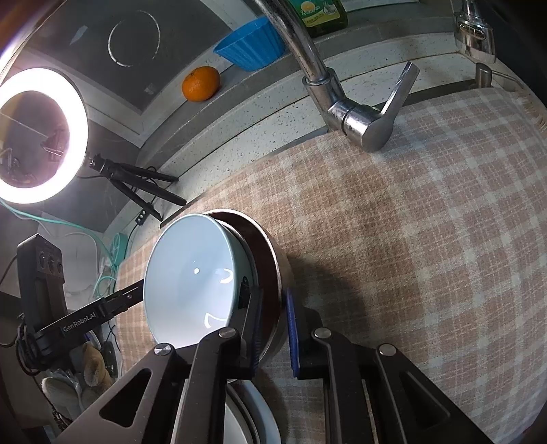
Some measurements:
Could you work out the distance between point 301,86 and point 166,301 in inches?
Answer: 14.1 inches
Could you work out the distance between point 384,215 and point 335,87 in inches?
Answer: 5.2 inches
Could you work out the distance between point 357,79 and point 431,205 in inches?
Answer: 10.3 inches
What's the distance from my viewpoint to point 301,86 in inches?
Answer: 11.1 inches
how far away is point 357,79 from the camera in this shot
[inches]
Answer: 10.2 inches
